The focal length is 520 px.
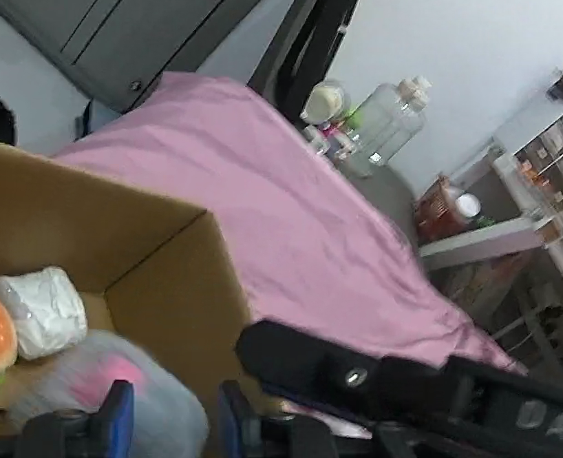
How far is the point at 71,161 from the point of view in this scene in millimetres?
374

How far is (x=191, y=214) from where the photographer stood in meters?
0.27

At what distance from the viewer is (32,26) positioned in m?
1.26

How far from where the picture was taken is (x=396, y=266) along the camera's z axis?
0.69 metres

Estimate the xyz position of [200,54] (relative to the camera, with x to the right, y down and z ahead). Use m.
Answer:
(-0.189, -0.441, 1.229)

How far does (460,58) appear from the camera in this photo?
1127 mm

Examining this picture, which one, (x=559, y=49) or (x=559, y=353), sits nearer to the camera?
(x=559, y=49)

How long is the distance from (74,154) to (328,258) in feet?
0.98

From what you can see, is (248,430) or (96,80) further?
(96,80)

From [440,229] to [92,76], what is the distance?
0.97 m

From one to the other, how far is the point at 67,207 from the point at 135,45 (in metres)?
1.17

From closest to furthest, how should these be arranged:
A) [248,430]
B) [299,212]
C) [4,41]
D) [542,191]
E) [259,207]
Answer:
[248,430] < [259,207] < [299,212] < [542,191] < [4,41]

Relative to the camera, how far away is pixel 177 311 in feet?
0.88

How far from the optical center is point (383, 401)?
115mm

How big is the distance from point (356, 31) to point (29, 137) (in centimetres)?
79.5

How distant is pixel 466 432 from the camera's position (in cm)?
9.7

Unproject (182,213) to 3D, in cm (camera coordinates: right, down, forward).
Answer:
(-5.1, -0.8, 26.2)

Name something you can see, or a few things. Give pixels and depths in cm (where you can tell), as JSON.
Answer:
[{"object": "pink bed", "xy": [289, 198], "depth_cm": 57.4}, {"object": "grey fluffy toy", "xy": [158, 432]}]
